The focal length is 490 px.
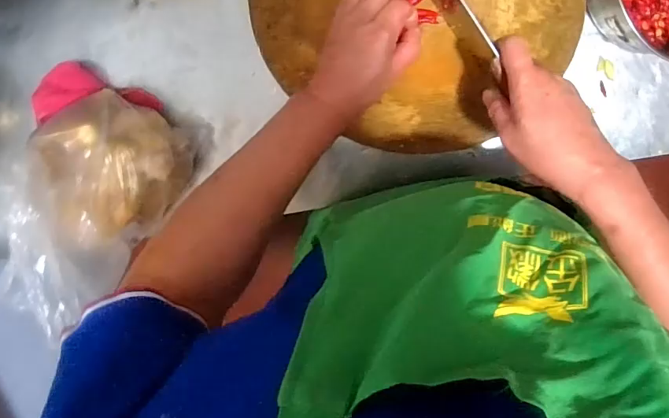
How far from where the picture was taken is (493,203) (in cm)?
33.4

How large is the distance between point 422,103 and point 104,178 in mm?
378

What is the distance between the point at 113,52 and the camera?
1.942 ft

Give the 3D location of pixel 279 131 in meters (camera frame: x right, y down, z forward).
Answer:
(-0.051, -0.071, 0.445)

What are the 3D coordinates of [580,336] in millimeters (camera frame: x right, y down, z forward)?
(127, 67, 224)

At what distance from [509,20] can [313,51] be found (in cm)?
21.0

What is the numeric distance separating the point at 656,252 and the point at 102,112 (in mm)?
586

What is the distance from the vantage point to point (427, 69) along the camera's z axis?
1.614ft

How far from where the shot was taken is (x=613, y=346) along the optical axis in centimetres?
21.1

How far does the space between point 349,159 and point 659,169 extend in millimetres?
1267

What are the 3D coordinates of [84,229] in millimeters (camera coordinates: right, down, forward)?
(-283, 24, 500)

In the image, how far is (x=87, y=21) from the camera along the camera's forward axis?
578 millimetres

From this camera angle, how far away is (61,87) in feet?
1.826

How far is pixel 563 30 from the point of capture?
0.456 metres

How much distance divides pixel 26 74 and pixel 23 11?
9.8cm

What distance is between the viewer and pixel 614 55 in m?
0.521

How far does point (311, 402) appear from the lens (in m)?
0.199
